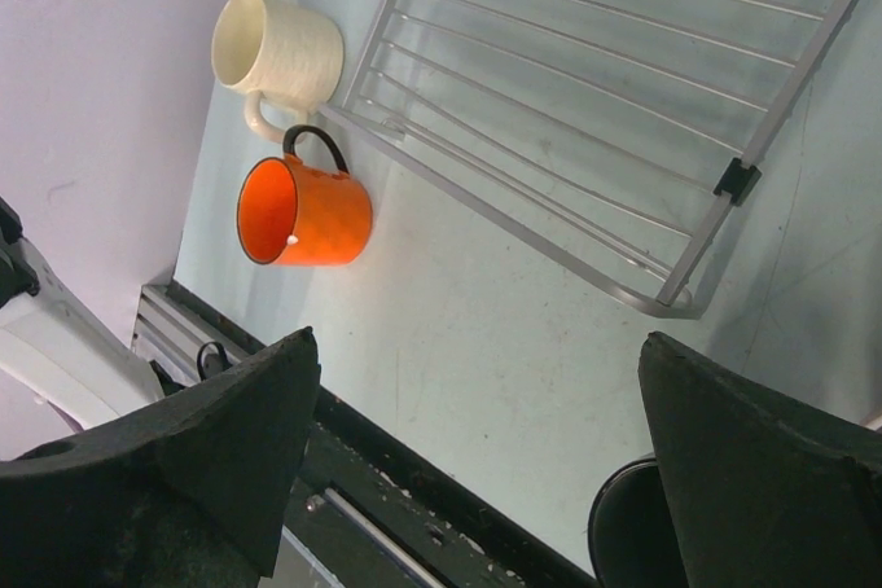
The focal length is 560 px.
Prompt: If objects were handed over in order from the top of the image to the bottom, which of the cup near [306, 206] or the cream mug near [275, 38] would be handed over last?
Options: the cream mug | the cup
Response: the cup

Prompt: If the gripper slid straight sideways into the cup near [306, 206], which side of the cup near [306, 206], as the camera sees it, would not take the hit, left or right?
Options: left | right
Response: left

